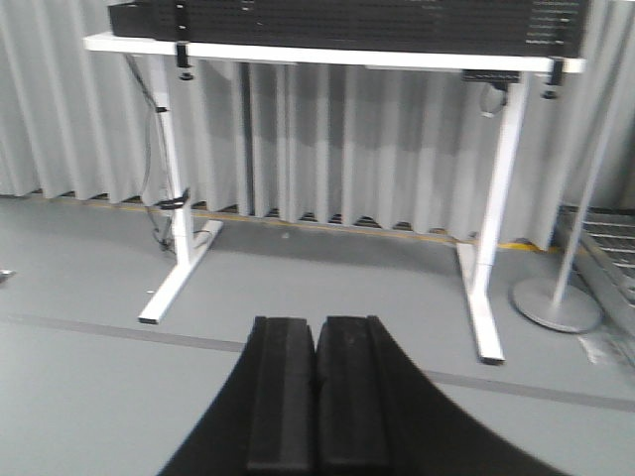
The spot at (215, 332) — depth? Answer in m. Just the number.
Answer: 1.513
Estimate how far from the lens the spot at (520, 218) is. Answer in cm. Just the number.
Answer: 201.5
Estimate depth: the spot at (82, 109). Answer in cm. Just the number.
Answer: 211.9
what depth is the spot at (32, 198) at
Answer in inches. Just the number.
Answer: 91.4
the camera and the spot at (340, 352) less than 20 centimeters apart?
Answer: yep
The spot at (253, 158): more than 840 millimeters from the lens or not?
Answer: yep
